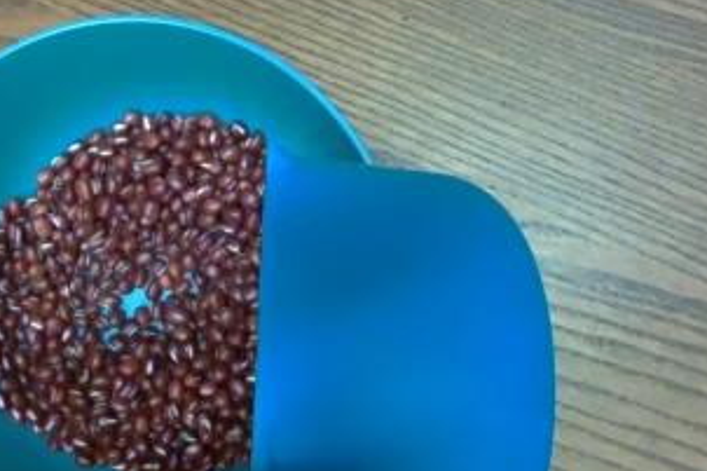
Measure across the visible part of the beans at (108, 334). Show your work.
Actual span ≈ 12.3 cm
Opposite edges: (102, 465), (120, 121)
Apparent span = √((120 − 102)² + (465 − 121)²) = 344 px
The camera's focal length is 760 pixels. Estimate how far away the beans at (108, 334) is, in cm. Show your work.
Depth = focal length × actual span ÷ apparent span = 760 × 12.3 ÷ 344 = 27.2 cm
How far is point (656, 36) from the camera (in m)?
0.304
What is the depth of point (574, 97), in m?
0.307
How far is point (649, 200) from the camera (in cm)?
30.2
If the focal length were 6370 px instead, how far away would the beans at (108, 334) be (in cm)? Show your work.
Depth = focal length × actual span ÷ apparent span = 6370 × 12.3 ÷ 344 = 227.8 cm
